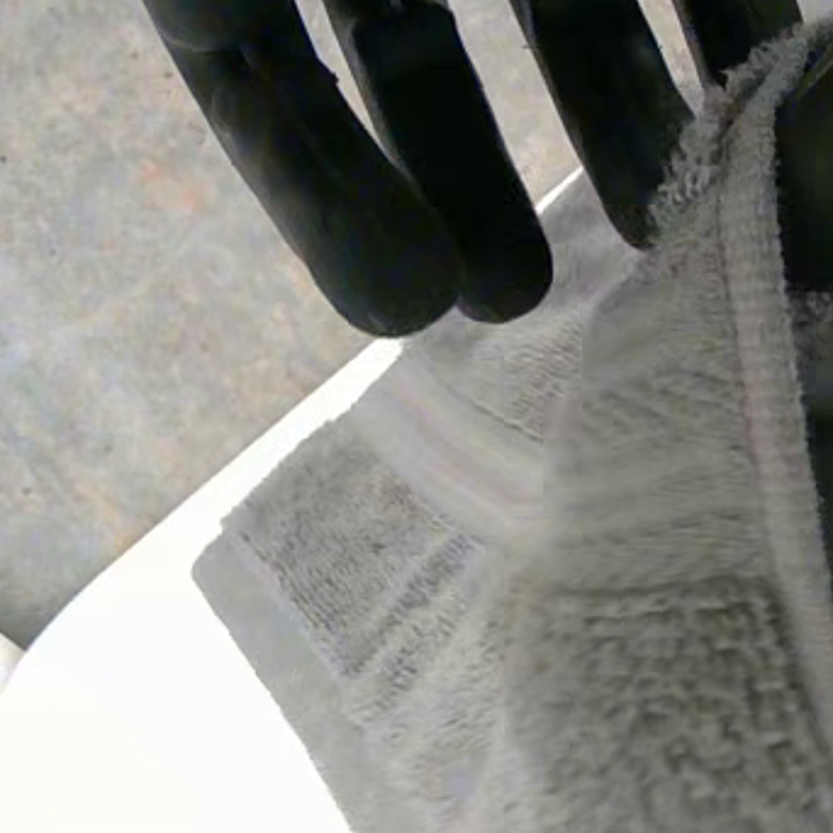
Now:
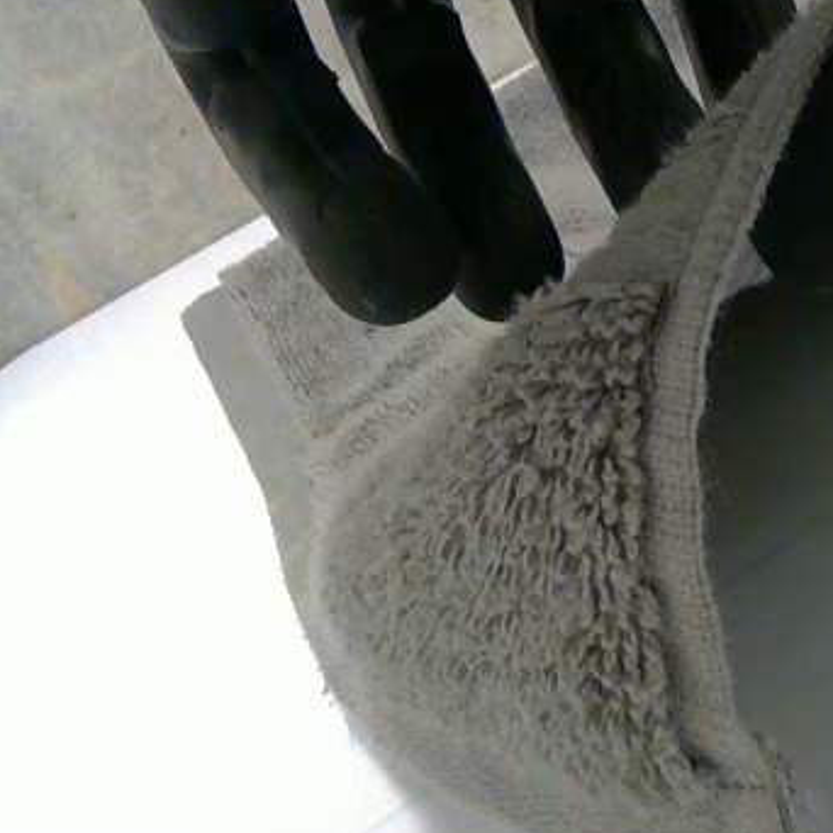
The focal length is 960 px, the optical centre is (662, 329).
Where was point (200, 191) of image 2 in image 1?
[228, 399]
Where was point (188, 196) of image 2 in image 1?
[216, 406]
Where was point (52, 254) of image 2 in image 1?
[94, 489]
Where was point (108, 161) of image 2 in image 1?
[135, 389]
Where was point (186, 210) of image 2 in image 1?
[217, 421]
